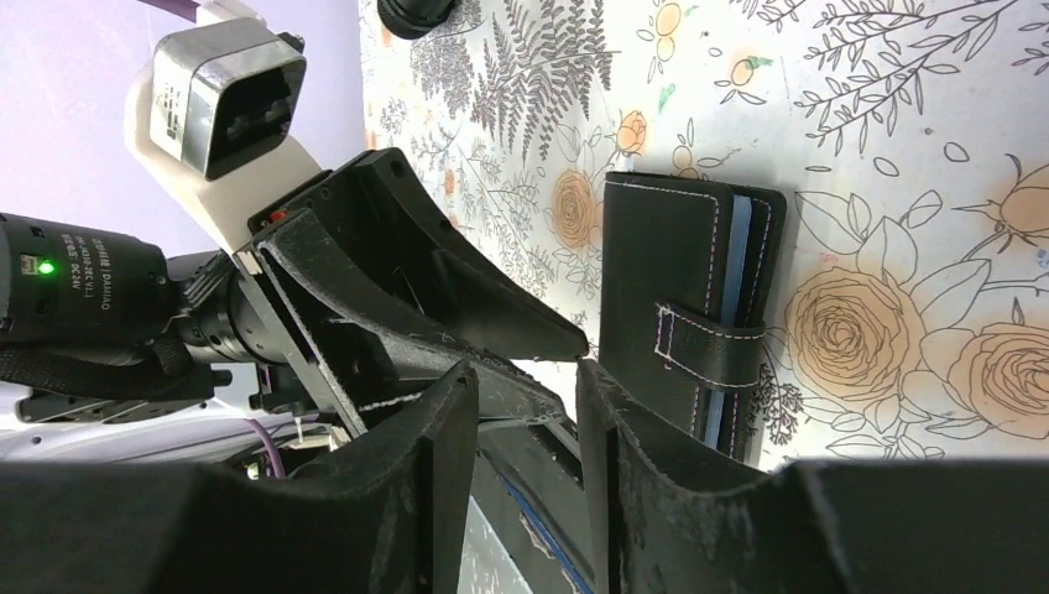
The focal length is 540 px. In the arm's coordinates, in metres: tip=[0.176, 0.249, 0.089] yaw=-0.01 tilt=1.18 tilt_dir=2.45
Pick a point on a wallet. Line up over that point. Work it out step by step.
Wallet: at (693, 229)
Spot straight below the gripper: (691, 336)
Error right in the picture ≈ -0.003 m
Error up in the picture ≈ 0.035 m
Picture right, in the arm's axes = (cos(yaw), sin(yaw)) = (cos(-0.01), sin(-0.01)) = (1.000, -0.010)
Picture up, in the arm's axes = (-sin(yaw), cos(yaw)) = (0.010, 1.000)
Move = error right * picture right + error up * picture up = -0.003 * (1.000, -0.010) + 0.035 * (0.010, 1.000) = (-0.003, 0.035) m
New position = tip + move = (0.176, 0.249) + (-0.003, 0.035) = (0.173, 0.284) m
Length of the move = sqrt((-0.003)^2 + 0.035^2) = 0.035 m
Lined up before moving (within 0.02 m)? 0.035 >= 0.02, so no
